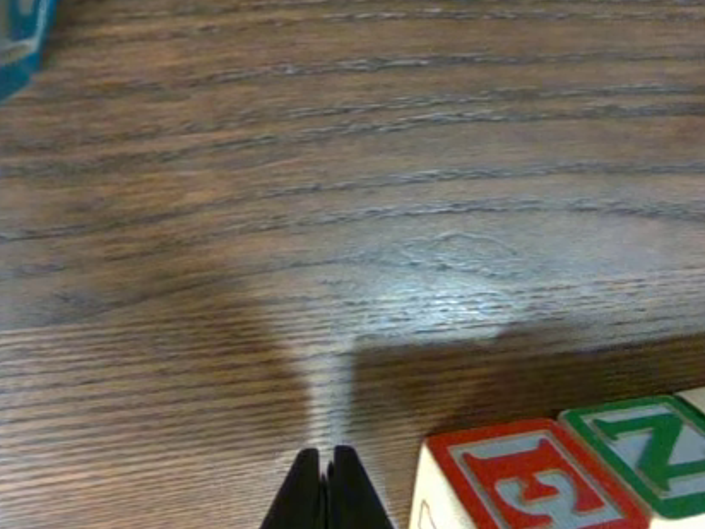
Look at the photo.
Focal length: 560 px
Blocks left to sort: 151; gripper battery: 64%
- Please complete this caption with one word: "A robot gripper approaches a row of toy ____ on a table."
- Blocks
- Estimate the camera's range to the red-lettered end block at pixel (536, 487). I need it in centimeters. Reply in plain English.
- In camera coordinates, the red-lettered end block at pixel (536, 487) has a depth of 9.7 centimeters.
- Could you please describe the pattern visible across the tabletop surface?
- Dark wood grain lines
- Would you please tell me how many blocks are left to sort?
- 151 blocks
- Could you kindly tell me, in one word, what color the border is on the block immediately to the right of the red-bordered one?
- Green
